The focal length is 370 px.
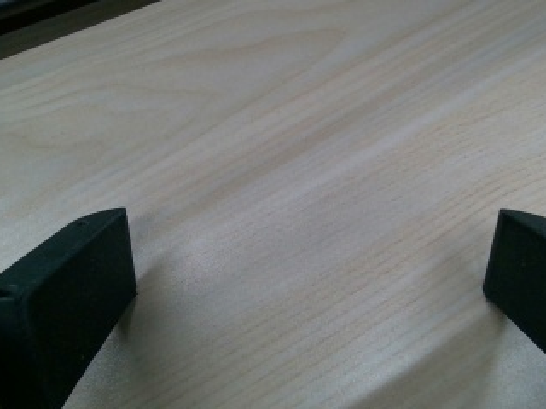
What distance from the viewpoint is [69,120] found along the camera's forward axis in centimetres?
17.1

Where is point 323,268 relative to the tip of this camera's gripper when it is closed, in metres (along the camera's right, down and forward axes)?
(0.009, 0.016, 0.025)

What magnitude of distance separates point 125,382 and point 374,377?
8.0cm

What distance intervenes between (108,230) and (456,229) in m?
0.125

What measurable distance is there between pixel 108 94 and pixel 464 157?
0.549 ft

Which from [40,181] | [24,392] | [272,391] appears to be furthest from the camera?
[40,181]

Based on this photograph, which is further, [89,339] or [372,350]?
[372,350]

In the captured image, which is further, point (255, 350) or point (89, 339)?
point (255, 350)

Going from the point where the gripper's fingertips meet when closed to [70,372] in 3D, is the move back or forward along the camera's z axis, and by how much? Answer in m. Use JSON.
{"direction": "back", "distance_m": 0.037}

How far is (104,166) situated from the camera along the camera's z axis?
0.160m

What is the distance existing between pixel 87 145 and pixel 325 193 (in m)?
0.107

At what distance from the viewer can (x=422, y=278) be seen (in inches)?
5.35

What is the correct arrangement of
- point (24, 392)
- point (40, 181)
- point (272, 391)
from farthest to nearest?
1. point (40, 181)
2. point (272, 391)
3. point (24, 392)

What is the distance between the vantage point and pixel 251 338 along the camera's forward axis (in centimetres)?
12.7

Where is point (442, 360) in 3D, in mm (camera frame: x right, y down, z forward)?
(57, 52, 123)

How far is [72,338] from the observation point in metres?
0.077

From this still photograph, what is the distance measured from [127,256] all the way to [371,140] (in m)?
0.114

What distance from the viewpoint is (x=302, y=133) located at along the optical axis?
16.8cm

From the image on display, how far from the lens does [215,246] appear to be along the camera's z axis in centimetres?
14.4

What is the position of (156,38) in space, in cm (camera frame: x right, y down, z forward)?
(-6.2, -8.8, 19.6)

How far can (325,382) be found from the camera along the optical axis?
0.121m

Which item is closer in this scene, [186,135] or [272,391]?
[272,391]

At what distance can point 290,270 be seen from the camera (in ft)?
0.454

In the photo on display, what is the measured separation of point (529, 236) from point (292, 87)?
4.94 inches

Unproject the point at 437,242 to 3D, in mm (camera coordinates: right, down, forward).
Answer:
(63, 15, 142)

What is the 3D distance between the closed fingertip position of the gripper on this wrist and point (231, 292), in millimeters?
42

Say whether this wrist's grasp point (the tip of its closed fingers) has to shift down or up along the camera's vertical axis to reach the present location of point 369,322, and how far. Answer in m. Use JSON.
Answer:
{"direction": "down", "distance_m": 0.034}
